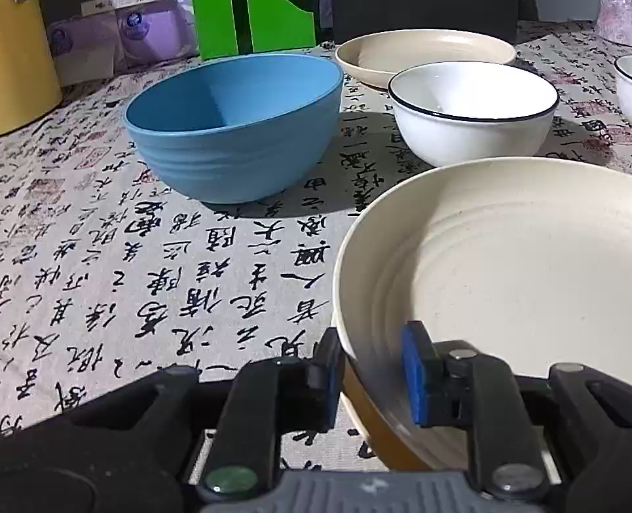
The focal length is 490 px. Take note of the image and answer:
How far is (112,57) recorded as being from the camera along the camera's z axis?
2.122 feet

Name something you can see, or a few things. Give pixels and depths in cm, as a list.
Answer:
- cream plate [569, 279]: 20.4 cm

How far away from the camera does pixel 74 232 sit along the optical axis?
1.081 ft

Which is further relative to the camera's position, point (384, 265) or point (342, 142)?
point (342, 142)

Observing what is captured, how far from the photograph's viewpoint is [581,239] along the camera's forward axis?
8.62 inches

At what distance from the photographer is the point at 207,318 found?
0.248 meters

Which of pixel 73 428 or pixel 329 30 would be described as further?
pixel 329 30

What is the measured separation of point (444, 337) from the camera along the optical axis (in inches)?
7.35

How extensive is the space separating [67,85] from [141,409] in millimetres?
733

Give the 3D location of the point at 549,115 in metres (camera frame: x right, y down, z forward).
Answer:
(0.143, -0.086, 0.268)

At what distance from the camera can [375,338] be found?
174mm

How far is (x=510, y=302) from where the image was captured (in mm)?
199

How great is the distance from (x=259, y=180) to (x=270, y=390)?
21.4 centimetres

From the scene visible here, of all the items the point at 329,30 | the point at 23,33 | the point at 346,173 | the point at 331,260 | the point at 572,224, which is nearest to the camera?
the point at 572,224

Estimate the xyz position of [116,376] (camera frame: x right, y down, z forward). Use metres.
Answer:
(-0.098, 0.059, 0.220)

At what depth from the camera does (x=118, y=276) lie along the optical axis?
28.4 cm

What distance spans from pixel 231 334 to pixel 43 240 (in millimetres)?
193

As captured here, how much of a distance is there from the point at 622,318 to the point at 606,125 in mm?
266
